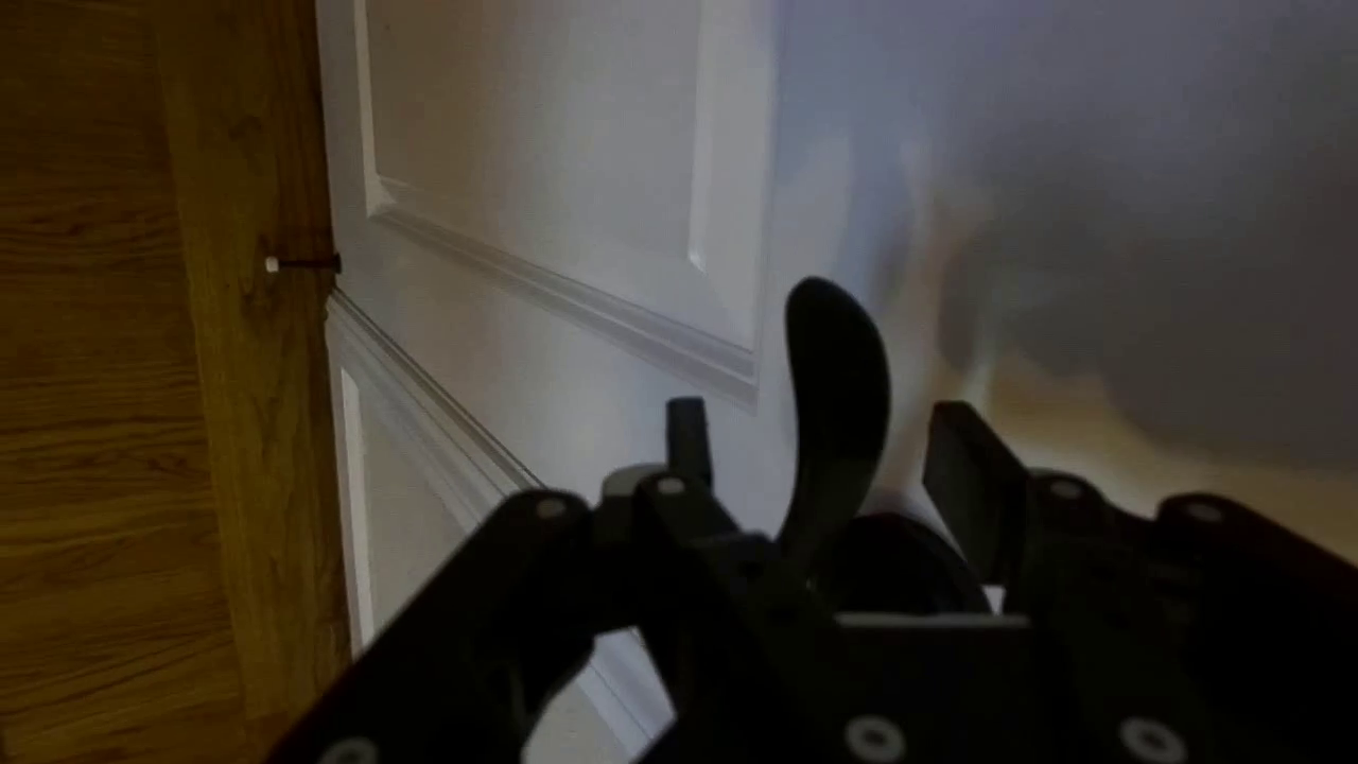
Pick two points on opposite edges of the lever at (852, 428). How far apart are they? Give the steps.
Real size ≈ 2.1 cm
Edges: (797, 426), (888, 430)
Size in pixels = √((888 - 797)² + (430 - 426)²) = 91 px
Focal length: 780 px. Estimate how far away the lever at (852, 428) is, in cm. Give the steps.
Distance = focal length × real size / size in pixels = 780 × 2.1 / 91 = 18.0 cm
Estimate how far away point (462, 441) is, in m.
0.591
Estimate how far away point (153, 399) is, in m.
1.005
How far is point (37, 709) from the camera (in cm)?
101.4
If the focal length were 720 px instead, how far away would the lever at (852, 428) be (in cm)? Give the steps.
Distance = focal length × real size / size in pixels = 720 × 2.1 / 91 = 16.6 cm
